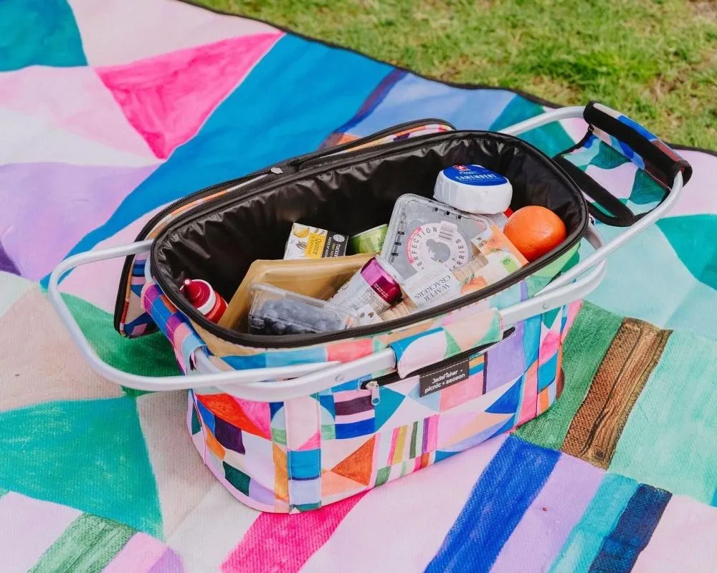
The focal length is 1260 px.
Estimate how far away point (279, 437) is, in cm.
131.6
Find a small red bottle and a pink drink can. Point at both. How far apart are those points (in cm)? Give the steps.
Small red bottle: pixel (204, 299), depth: about 135.3 cm
Pink drink can: pixel (369, 288), depth: about 138.5 cm
Difference across the image: about 17.8 cm
Depth difference = 138.5 - 135.3 = 3.2 cm
Total distance = sqrt(difference across the image^2 + depth difference^2) = sqrt(17.8^2 + 3.2^2) = 18.1 cm
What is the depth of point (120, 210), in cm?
180.2
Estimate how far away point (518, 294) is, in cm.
133.4
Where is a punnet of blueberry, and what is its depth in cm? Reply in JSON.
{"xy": [292, 319], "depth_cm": 132.3}
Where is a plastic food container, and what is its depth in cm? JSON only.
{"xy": [429, 235], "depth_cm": 147.4}
